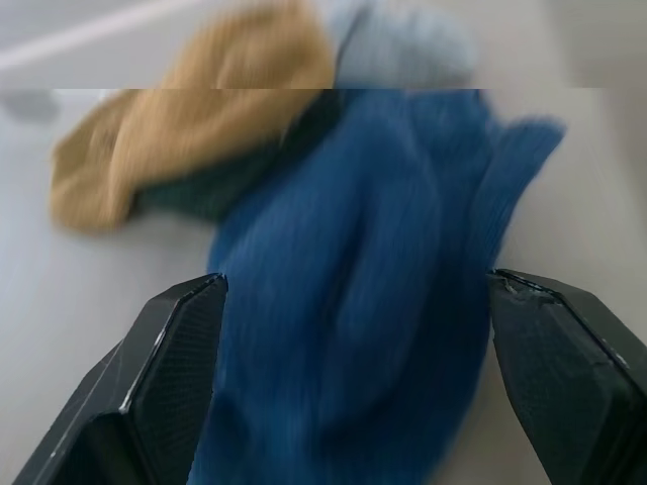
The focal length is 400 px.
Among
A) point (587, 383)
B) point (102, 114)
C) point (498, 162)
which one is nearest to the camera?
point (587, 383)

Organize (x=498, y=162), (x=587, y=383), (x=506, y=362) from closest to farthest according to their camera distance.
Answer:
1. (x=587, y=383)
2. (x=506, y=362)
3. (x=498, y=162)

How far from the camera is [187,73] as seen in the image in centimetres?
12.7

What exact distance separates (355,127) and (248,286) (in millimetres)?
54

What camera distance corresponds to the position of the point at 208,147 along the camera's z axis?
126mm

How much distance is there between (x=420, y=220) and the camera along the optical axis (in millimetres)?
100

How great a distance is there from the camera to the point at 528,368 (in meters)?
0.078

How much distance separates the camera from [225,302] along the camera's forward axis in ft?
0.327

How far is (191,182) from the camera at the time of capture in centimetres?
13.6

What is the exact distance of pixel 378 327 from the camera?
9.2 centimetres

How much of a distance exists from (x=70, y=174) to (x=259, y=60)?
0.361ft

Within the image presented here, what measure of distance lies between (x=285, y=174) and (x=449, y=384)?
0.244 feet

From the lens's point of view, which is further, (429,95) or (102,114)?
(102,114)

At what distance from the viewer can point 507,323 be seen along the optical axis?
8.6cm

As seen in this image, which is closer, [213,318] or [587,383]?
[587,383]

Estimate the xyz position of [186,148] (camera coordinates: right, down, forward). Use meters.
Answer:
(-0.043, -0.031, 0.129)

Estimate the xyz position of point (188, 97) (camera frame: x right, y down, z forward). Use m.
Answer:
(-0.042, -0.047, 0.128)

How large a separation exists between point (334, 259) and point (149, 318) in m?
0.044

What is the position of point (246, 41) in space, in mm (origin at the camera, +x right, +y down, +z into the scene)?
(-22, -62, 122)

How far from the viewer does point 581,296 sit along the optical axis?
0.074 metres

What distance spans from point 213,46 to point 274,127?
1.29 inches

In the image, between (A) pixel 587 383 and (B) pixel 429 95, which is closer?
(A) pixel 587 383

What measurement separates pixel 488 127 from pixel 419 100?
0.076ft
